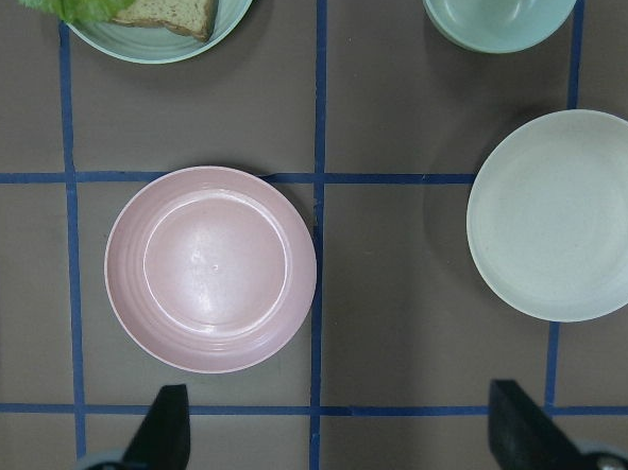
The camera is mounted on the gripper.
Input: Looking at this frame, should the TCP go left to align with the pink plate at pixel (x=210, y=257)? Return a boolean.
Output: True
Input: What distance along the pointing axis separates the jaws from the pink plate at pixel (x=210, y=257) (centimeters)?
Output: 33.3
